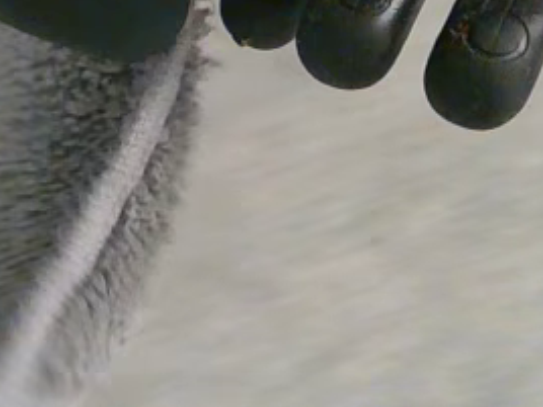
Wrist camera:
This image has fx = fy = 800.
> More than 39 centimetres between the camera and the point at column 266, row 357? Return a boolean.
true
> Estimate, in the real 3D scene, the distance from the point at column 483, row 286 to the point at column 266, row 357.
approximately 16.0 centimetres
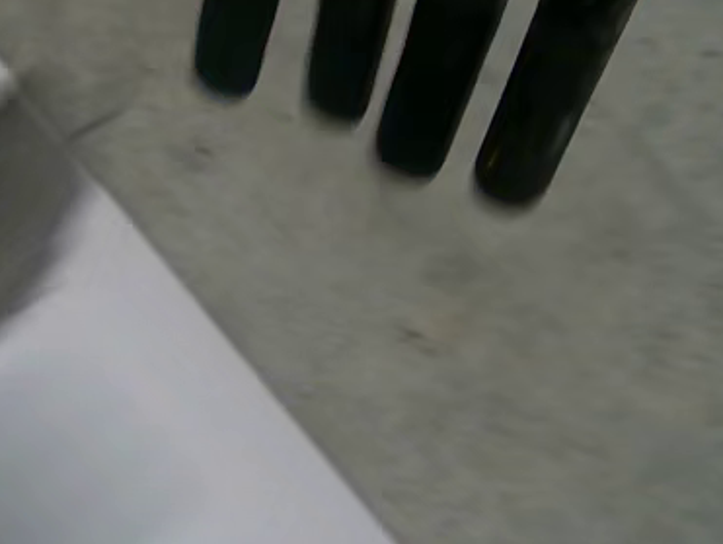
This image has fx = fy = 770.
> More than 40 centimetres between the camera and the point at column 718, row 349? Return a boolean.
true
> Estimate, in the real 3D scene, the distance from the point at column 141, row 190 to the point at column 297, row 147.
approximately 12.5 centimetres
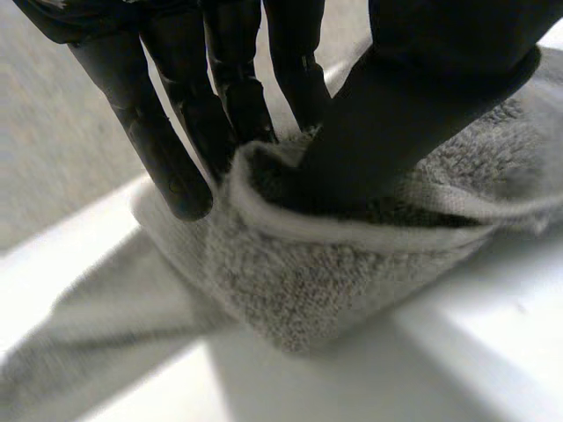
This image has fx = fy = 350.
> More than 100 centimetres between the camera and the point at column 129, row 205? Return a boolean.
false
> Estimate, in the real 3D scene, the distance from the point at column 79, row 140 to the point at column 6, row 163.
approximately 11.1 centimetres
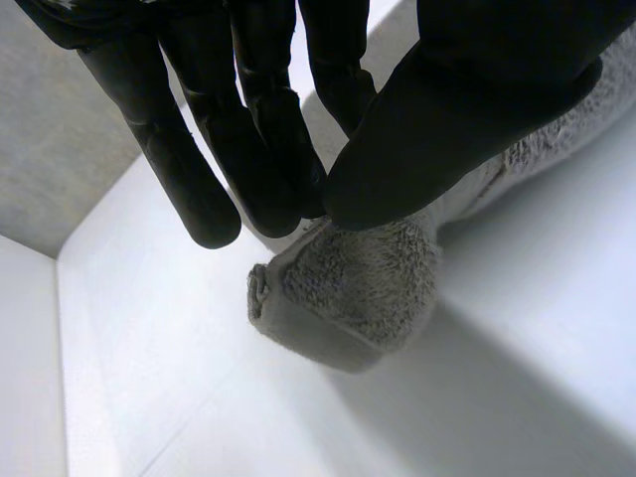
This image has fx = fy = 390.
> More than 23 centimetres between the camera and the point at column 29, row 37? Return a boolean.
true
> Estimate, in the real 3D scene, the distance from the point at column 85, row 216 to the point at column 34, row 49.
approximately 25.0 centimetres
